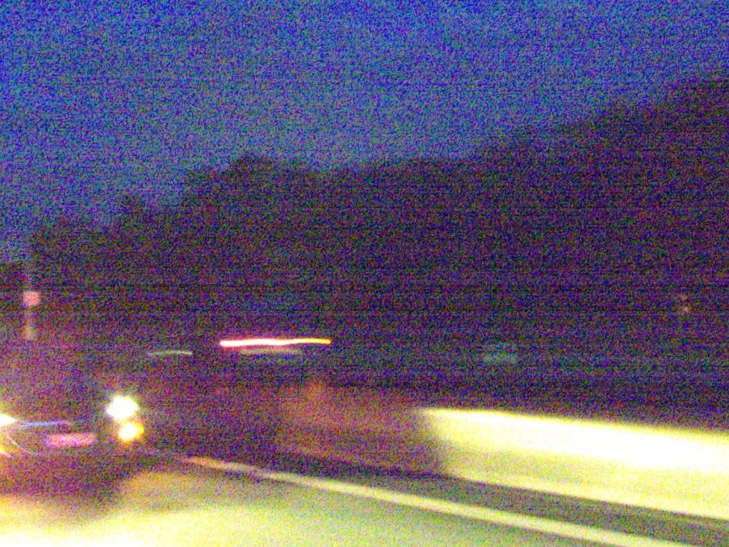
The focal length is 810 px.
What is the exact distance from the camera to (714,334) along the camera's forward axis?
1137 inches

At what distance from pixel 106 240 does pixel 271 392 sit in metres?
67.1

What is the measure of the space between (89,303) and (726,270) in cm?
5611

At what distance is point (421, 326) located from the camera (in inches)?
1651

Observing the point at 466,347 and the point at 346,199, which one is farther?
the point at 346,199

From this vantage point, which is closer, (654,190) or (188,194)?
(654,190)

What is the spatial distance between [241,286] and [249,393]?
3975 centimetres

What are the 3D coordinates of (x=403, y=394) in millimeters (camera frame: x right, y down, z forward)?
(447, 1325, 9025)

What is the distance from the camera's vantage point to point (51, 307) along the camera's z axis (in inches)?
2910

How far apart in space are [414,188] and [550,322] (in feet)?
34.8

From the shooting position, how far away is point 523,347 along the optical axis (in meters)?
34.6

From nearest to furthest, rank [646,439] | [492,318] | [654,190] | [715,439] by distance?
1. [715,439]
2. [646,439]
3. [654,190]
4. [492,318]

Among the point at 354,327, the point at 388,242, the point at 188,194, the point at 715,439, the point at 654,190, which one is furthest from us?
the point at 188,194

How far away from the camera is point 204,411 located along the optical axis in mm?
12028

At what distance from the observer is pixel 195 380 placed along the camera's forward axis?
1234 cm

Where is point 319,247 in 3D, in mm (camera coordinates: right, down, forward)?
(-2593, -1496, 49989)

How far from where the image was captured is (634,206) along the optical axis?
109 ft

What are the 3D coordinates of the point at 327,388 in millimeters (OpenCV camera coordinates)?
(-446, 1393, 10121)

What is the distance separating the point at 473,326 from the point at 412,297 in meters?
4.72

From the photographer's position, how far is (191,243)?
198ft

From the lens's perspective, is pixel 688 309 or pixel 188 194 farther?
pixel 188 194

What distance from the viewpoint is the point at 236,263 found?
57.3m

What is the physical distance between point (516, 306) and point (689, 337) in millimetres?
10164
